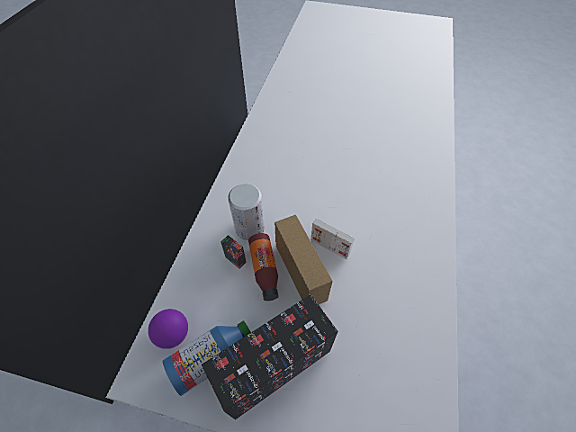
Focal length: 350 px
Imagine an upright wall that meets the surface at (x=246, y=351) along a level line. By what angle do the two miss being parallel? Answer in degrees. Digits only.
90
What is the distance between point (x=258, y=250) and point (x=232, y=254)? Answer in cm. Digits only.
5.3
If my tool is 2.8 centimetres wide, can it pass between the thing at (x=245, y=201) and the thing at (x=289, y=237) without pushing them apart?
Yes
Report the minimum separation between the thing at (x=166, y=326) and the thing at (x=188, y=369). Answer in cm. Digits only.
1.2
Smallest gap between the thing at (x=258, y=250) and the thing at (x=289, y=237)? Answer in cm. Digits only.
1.1
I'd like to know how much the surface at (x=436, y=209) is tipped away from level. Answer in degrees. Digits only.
0
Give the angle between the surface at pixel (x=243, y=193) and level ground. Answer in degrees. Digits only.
0
